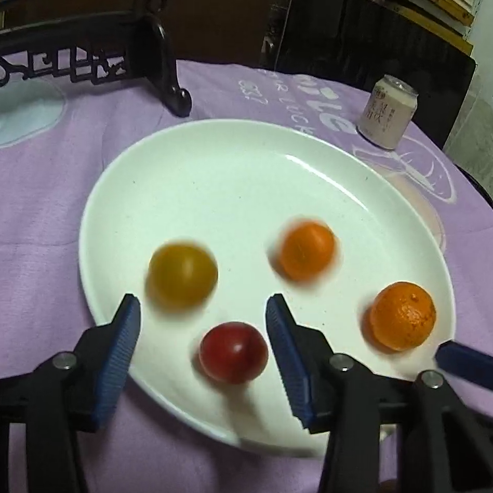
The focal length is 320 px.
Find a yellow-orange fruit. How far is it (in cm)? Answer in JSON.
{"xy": [182, 275], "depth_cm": 15.0}
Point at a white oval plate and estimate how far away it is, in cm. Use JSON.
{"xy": [306, 181], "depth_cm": 26.6}
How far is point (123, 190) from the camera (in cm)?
19.9
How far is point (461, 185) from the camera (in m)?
0.350
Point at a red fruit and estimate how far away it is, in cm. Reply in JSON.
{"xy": [233, 352], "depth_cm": 12.9}
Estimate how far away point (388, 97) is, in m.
0.331
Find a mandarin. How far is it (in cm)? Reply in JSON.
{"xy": [403, 316], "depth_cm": 15.3}
